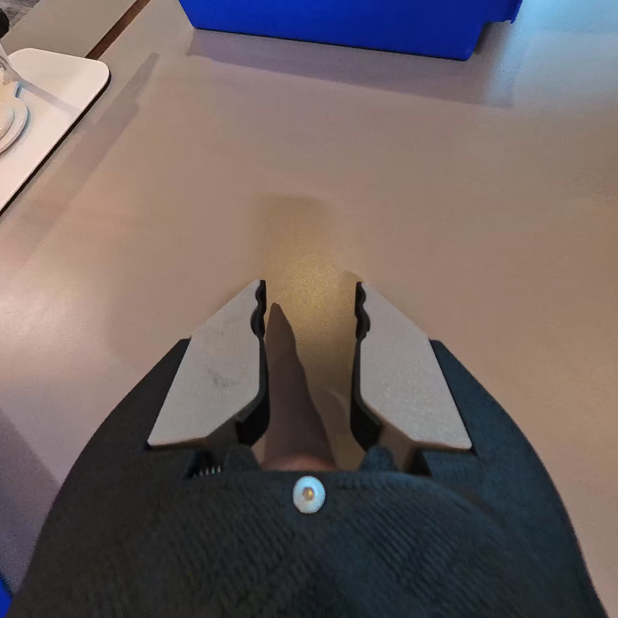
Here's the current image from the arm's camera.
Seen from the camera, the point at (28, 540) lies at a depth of 151mm.
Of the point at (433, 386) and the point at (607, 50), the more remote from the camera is the point at (607, 50).
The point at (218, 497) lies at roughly 50mm from the camera.
